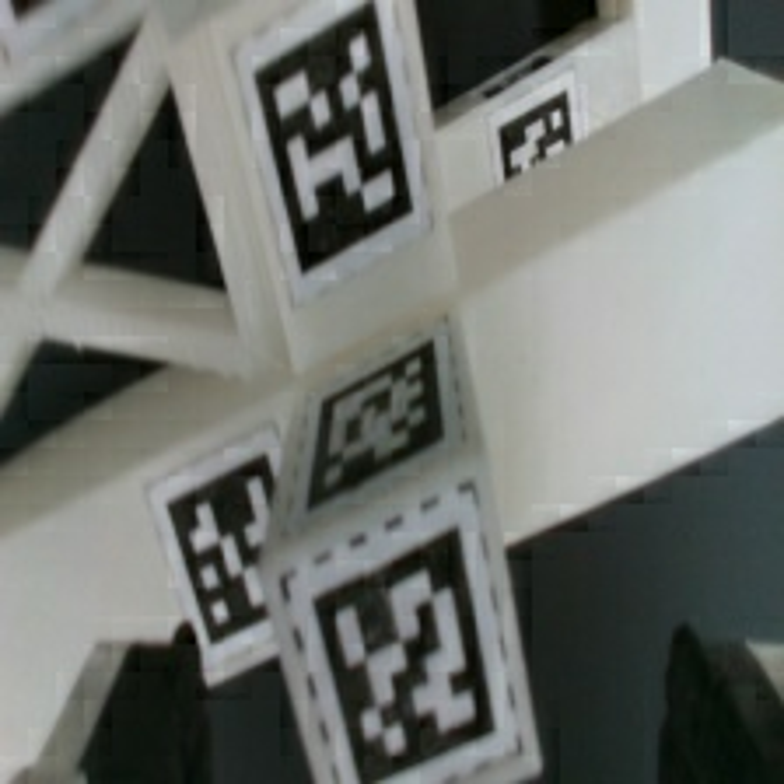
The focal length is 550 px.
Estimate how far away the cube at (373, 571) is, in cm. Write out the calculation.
Real span ≈ 3.1 cm
Edge pixels: (266, 593), (499, 546)
Span in the image = √((499 − 266)² + (593 − 546)²) = 238 px
Depth = focal length × real span / span in the image = 550 × 3.1 / 238 = 7.2 cm
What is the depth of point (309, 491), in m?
0.079
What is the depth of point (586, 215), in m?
0.096
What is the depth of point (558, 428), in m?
0.101
